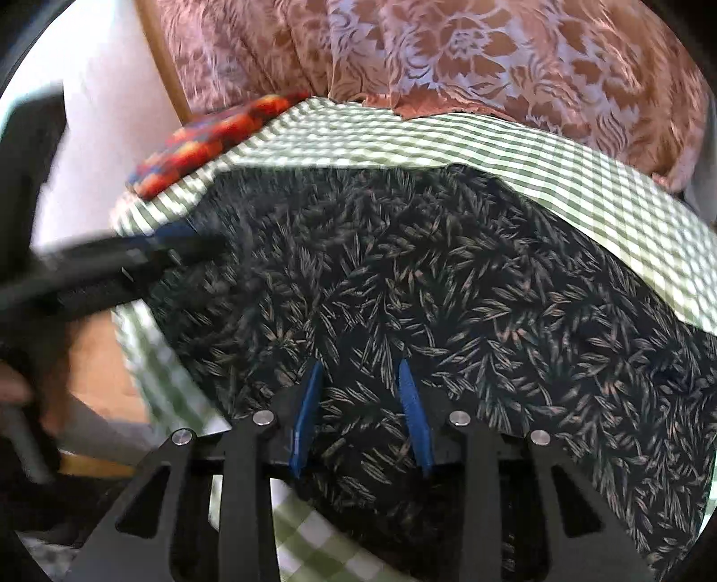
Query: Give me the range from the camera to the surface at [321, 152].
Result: ~13 inches.
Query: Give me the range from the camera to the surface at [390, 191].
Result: ~8 inches.
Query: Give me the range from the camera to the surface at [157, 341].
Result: ~7 inches.
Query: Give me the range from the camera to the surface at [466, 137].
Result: ~11 inches.
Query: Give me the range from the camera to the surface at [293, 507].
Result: ~4 inches.
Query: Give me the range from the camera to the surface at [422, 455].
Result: ~3 inches.
